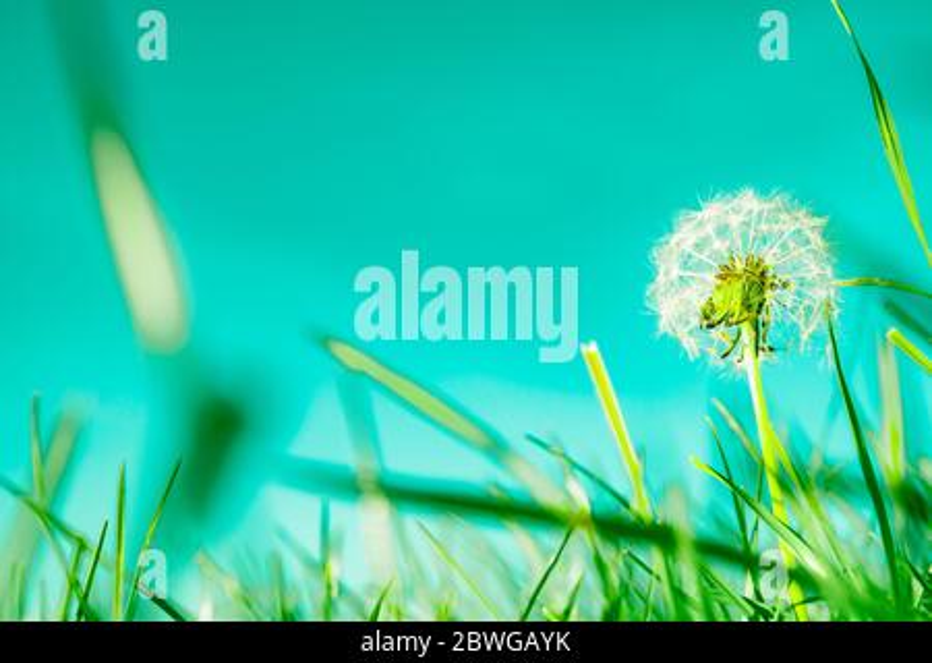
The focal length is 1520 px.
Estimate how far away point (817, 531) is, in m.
0.357
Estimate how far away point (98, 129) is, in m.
0.417
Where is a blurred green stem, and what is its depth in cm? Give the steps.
Pixel: (771, 456)
Opposite edges: (746, 324), (800, 620)
Span in the image = √((800 − 746)² + (620 − 324)²) = 301 px
Actual span ≈ 7.0 cm
Distance from the camera = focal length × actual span / span in the image = 1520 × 7.0 / 301 = 35.3 cm
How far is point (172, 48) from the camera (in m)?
0.460
